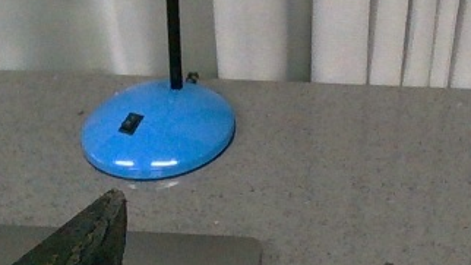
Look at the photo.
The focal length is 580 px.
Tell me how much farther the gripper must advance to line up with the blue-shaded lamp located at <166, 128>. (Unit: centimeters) 35.0 centimeters
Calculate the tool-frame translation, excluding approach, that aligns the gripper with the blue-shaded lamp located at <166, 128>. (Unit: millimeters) left: 139 millimeters / down: 229 millimeters
